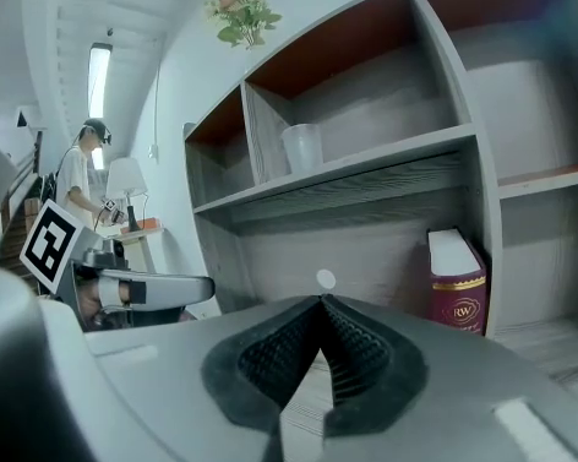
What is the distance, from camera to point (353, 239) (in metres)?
0.36

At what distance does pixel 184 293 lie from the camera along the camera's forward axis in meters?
0.16

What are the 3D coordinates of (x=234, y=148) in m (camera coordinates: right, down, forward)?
(-0.176, -0.249, 0.544)

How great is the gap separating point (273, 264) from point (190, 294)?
0.38 metres

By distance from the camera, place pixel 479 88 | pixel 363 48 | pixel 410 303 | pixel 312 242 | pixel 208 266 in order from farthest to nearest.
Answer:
pixel 208 266, pixel 312 242, pixel 410 303, pixel 363 48, pixel 479 88

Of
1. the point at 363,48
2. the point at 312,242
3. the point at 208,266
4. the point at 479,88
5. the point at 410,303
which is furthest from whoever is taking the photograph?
the point at 208,266

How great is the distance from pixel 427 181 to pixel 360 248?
7.05 inches

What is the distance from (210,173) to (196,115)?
1.338ft

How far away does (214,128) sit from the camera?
460mm

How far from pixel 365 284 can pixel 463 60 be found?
45.9cm

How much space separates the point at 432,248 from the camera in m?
0.17

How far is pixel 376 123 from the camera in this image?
270 mm

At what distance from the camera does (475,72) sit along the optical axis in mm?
133

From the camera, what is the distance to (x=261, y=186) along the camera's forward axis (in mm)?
304

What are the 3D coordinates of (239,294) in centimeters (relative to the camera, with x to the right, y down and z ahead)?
(-16.6, 21.0, 61.3)

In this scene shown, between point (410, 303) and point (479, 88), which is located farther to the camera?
point (410, 303)

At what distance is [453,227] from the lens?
0.23m

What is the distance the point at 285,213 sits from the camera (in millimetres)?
453

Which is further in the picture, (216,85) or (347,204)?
(216,85)

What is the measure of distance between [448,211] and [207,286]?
0.34 m

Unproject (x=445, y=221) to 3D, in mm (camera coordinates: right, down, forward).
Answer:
(251, -10, 236)

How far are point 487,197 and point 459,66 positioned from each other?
0.14 metres
